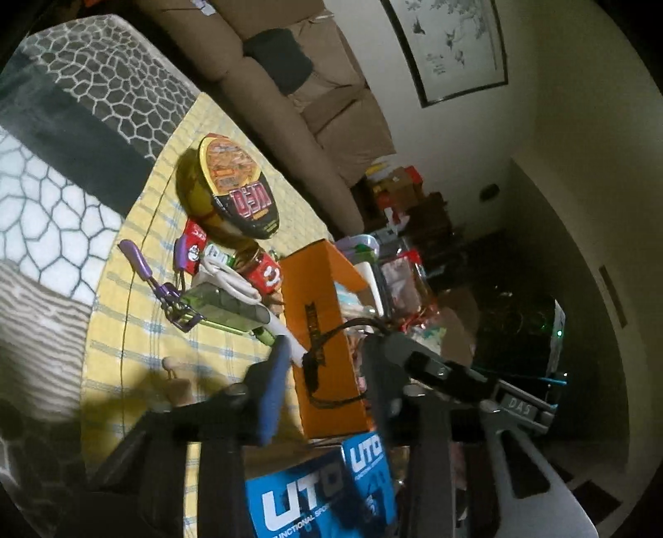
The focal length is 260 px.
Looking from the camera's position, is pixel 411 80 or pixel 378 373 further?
pixel 411 80

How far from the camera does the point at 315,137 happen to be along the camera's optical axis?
4.618ft

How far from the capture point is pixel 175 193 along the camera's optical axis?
0.821 feet

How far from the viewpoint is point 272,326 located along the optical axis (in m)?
0.308

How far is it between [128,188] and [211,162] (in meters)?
0.105

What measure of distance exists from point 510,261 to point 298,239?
3779mm

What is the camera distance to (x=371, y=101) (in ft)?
4.476

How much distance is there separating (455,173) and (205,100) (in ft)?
8.593

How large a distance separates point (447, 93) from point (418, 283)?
70.59 inches

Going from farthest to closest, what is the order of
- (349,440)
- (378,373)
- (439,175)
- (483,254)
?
(483,254) → (439,175) → (349,440) → (378,373)

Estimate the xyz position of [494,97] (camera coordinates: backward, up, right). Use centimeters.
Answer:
(-150.5, 161.2, 153.8)

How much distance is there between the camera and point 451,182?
2403mm

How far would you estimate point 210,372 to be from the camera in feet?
0.705

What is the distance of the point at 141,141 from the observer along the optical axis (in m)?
0.213

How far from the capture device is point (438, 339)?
170.7 centimetres

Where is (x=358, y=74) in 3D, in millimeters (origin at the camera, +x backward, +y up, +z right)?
(-1216, 1245, 202)

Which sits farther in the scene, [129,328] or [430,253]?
[430,253]

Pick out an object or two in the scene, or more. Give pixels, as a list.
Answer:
- orange box [319,331]
